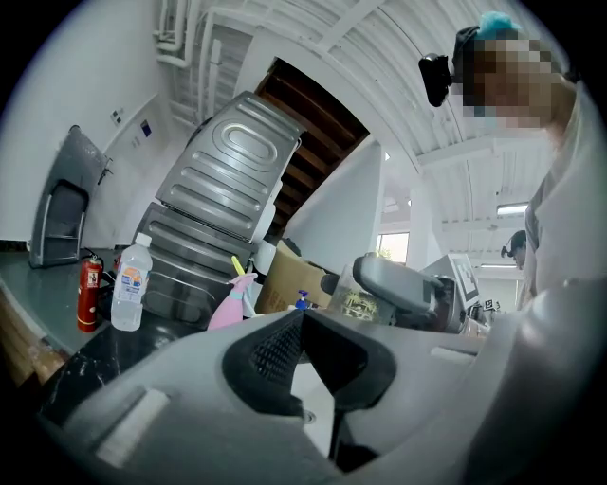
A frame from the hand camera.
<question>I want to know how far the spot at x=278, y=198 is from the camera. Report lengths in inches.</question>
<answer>85.0 inches</answer>
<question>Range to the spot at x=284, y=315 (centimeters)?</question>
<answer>9.4 centimeters</answer>
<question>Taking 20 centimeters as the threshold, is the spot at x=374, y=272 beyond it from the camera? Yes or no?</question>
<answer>no</answer>
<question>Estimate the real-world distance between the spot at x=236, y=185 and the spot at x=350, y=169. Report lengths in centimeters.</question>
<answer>155.6 centimeters</answer>
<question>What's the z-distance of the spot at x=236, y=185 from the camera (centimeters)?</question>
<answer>61.8 centimeters</answer>
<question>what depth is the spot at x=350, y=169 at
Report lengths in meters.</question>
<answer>1.680 meters</answer>
